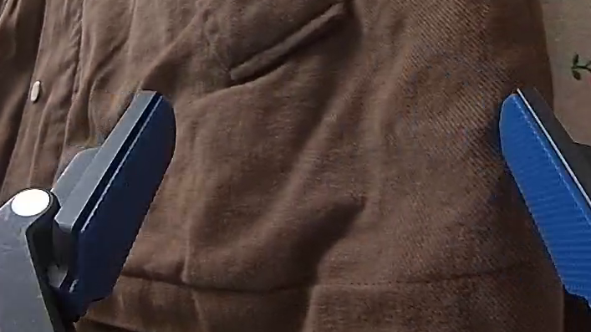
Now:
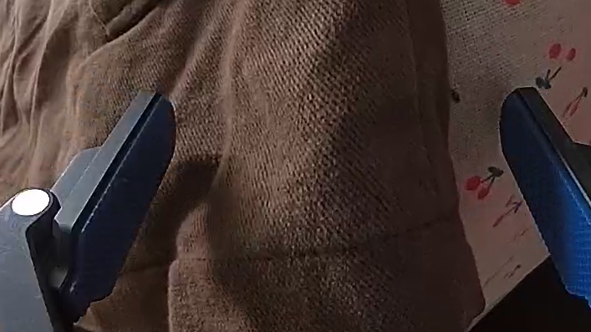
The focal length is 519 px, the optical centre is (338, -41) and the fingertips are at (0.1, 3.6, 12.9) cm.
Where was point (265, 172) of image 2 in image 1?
[422, 215]
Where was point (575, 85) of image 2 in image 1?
out of view
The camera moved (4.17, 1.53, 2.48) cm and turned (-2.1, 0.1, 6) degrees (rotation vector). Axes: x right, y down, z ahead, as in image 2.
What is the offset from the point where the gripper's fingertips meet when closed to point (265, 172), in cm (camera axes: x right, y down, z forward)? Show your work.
Match in image 1: (422, 215)
Lens distortion: too large to triangulate
Depth by eye ≈ 9.3 cm
Right of the camera ≈ -1.4 cm
Down from the camera ≈ 4.1 cm
Offset = (right, down, depth) - fingertips = (-1.4, 4.1, 9.3) - (0.1, 3.6, 12.9) = (-1.5, 0.5, -3.6) cm
Would the fingertips close on that exact spot? maybe
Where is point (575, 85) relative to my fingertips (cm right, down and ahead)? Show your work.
Match in image 1: out of view, so can't triangulate
Depth by eye ≈ 12.7 cm
Right of the camera ≈ 6.4 cm
Down from the camera ≈ 3.4 cm
Offset = (right, down, depth) - fingertips = (6.4, 3.4, 12.7) - (0.1, 3.6, 12.9) = (6.3, -0.2, -0.2) cm
Would the fingertips close on that exact spot? no
